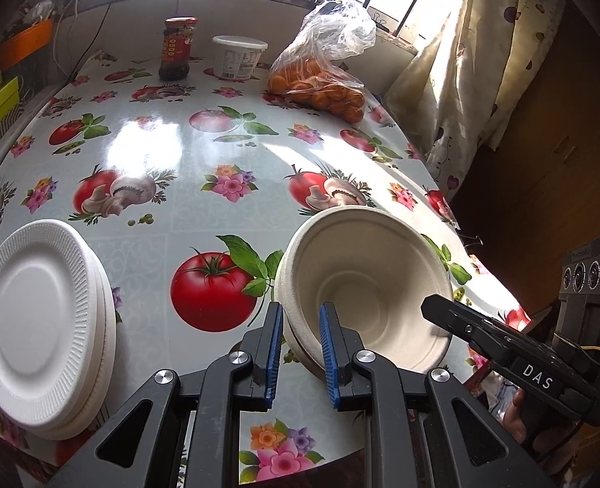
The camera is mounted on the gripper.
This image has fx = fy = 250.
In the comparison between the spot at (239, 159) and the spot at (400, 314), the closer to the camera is the spot at (400, 314).
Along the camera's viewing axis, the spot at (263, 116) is 0.353 meters out.
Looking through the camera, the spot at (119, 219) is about 0.183 meters away.
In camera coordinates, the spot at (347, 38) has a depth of 0.283 meters.
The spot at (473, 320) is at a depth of 0.122 meters.
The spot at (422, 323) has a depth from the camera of 0.163 meters.
